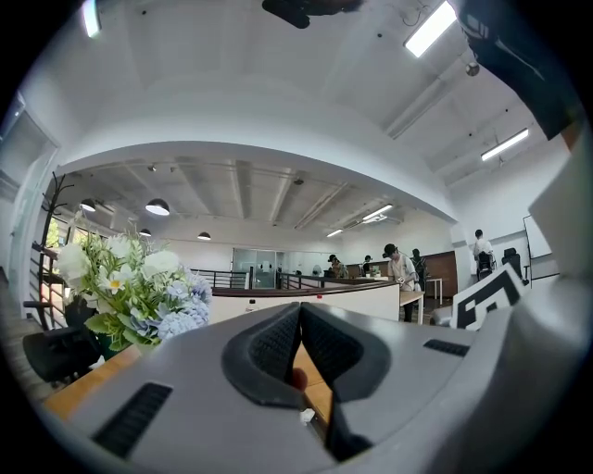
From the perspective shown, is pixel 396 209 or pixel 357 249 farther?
pixel 357 249

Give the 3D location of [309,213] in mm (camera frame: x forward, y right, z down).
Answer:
(5247, 436, -874)

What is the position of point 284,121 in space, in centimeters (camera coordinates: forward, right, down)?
(122.0, -13.0, -119.5)

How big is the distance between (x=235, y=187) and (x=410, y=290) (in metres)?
4.728

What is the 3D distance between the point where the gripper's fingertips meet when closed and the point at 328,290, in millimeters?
945

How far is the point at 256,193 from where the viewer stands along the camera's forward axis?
4310 millimetres

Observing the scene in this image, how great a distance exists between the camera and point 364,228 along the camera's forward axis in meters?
5.514

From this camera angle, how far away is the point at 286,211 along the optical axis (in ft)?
17.909

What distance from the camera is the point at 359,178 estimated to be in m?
1.400

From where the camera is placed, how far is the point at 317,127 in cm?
133.9

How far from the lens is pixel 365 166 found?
1401 millimetres

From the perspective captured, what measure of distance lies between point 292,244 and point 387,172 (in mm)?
4993

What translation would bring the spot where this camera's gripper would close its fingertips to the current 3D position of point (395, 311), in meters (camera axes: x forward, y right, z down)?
(0.913, 0.867, 0.621)

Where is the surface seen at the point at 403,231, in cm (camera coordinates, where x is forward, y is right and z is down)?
(409.0, 357.5, -15.4)

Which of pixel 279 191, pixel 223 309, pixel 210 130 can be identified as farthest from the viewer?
pixel 279 191

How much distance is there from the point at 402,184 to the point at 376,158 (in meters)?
0.513

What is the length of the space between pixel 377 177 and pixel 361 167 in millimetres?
234

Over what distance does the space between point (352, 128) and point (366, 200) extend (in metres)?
3.036

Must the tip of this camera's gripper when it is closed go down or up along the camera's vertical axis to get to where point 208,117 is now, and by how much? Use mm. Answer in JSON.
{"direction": "up", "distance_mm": 1225}

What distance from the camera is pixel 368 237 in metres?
5.289

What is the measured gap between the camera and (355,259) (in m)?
5.677

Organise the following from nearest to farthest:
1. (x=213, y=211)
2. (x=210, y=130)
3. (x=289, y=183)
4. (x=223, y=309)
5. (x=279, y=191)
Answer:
(x=223, y=309) < (x=210, y=130) < (x=289, y=183) < (x=279, y=191) < (x=213, y=211)

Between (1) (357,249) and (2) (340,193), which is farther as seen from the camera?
(1) (357,249)

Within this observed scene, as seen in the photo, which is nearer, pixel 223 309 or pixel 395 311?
pixel 223 309

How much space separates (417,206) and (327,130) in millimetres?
1870

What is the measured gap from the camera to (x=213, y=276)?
18.000ft

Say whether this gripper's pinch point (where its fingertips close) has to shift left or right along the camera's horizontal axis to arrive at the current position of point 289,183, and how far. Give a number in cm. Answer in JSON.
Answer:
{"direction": "left", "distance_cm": 22.3}
